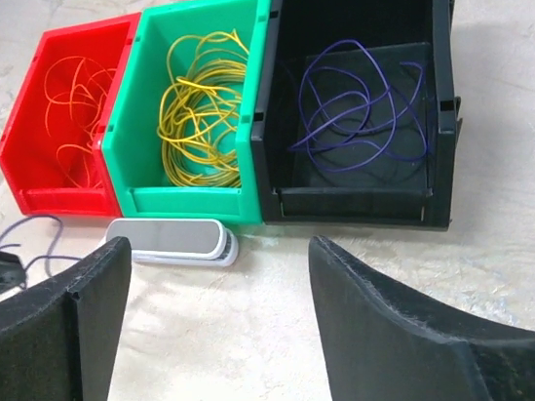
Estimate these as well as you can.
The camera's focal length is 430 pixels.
(1) Is the black bin @ column 380, row 4 sitting left or right of the fingertips?
Solution: right
(2) how far ahead of the gripper tips is the black bin @ column 380, row 4 along its axis
Give it in cm. Number only.
Solution: 23.1
